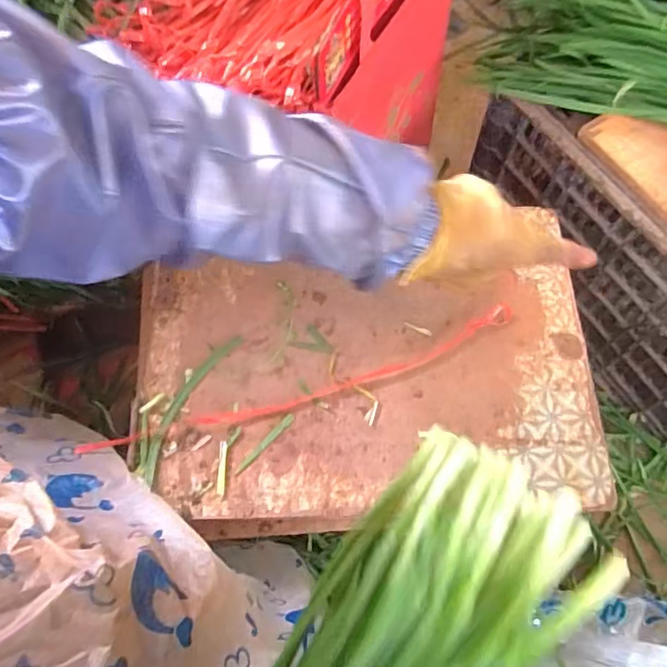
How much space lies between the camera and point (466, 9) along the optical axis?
43.90 inches

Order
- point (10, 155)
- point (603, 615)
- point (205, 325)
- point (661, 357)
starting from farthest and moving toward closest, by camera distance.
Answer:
point (661, 357), point (205, 325), point (603, 615), point (10, 155)

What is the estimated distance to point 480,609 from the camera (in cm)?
25.2

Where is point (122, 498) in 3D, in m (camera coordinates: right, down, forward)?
(-0.178, 0.138, 0.463)

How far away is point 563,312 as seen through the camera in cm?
55.4

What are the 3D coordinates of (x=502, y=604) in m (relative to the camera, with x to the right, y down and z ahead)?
(0.077, 0.124, 0.252)

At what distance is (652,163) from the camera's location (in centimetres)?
60.1

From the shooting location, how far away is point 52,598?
0.950 feet

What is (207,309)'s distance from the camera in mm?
562

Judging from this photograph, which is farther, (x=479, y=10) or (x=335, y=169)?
(x=479, y=10)

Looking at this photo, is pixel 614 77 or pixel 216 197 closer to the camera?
pixel 216 197

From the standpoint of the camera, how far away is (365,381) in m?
0.534

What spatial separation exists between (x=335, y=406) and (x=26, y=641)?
306mm

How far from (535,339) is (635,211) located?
193mm

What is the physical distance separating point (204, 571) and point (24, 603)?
117mm

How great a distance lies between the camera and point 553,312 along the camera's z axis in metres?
0.554

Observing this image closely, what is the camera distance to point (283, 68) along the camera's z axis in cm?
43.3

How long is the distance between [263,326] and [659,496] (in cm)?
58.5

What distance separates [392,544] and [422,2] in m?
0.557

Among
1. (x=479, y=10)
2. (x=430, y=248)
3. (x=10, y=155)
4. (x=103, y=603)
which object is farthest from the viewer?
(x=479, y=10)

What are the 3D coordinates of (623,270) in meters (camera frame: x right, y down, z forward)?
(0.350, -0.076, 0.673)

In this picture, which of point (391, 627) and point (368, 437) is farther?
point (368, 437)

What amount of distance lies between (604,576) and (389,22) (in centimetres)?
49.8
